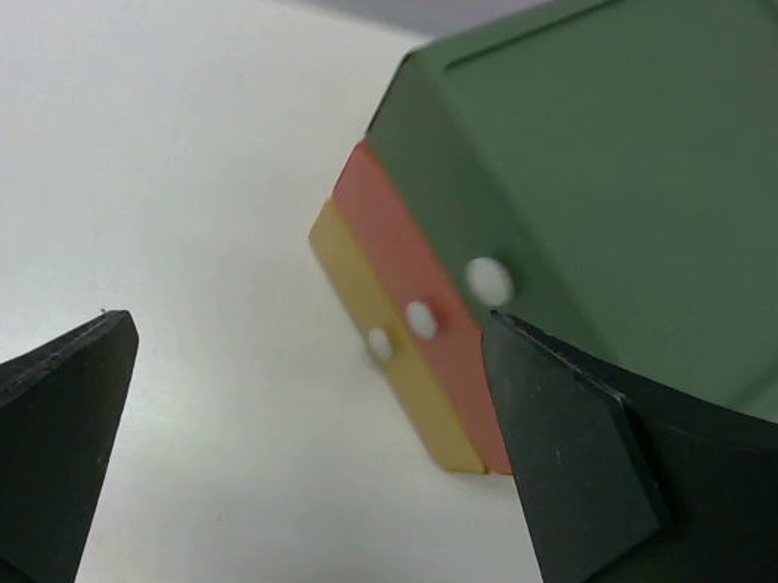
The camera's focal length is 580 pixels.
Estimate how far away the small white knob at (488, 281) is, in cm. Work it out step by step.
True size ≈ 1.9 cm
Opposite edges: (470, 291), (509, 272)
Size in the image = sqrt((509 - 470)^2 + (291 - 272)^2) = 43 px
Distance = focal length * true size / size in the image = 580 * 1.9 / 43 = 25.6 cm
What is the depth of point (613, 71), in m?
0.249
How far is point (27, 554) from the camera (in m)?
0.095
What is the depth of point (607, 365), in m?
0.103
